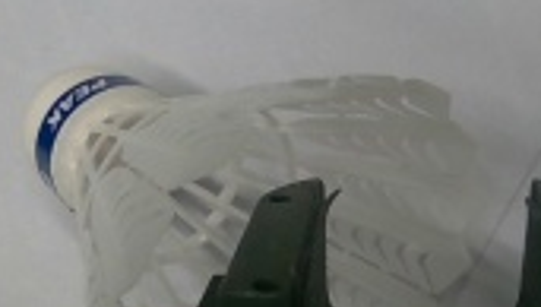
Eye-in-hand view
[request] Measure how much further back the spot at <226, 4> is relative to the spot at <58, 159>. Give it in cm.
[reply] 2.5 cm
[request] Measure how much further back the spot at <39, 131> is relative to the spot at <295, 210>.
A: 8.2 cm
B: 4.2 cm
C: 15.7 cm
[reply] B
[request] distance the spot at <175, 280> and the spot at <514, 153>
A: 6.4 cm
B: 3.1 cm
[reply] A
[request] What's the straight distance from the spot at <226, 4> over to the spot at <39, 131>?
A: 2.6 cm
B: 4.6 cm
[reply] B
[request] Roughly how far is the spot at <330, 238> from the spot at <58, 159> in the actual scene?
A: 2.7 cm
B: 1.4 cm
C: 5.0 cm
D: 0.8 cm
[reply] C
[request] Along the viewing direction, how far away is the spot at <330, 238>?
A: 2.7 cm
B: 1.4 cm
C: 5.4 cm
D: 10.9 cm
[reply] D
